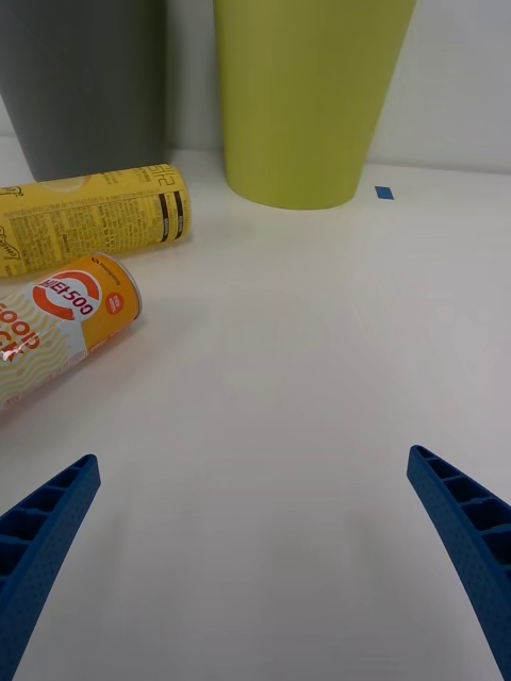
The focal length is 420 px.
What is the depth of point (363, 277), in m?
0.360
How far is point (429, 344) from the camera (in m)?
0.298
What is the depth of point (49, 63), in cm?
36.0
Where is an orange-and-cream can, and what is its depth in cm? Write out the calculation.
Position in the image: (39, 332)
Endpoints: (28, 285), (77, 362)
Size in the image = √((77 − 28)² + (362 − 285)²) = 91 px
True size ≈ 5.0 cm
Depth = focal length × true size ÷ size in the image = 420 × 5.0 ÷ 91 = 23.1 cm
